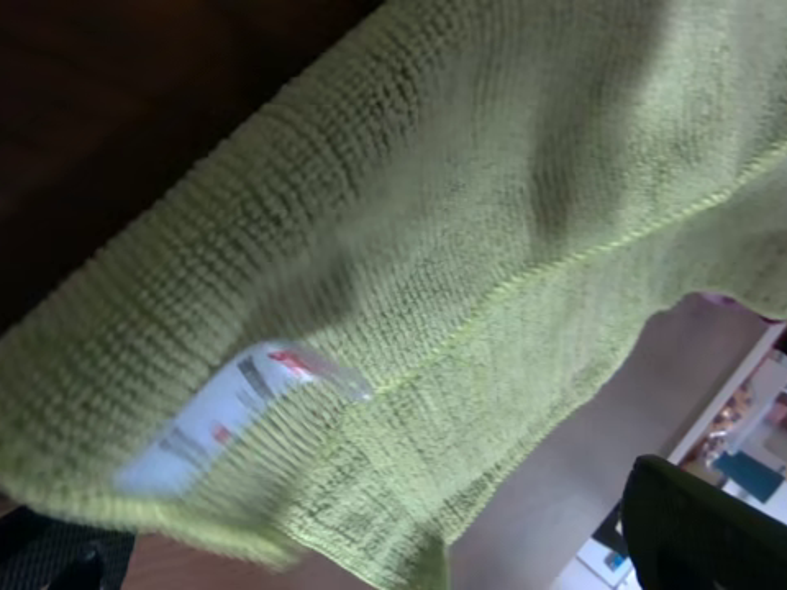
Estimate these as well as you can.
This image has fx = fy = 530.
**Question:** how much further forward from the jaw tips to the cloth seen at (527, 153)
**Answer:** 3.5 cm

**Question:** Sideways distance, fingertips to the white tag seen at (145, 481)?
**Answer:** 2.9 cm to the left

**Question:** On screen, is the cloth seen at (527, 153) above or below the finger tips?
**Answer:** Above

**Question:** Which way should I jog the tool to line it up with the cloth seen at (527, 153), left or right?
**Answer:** Right

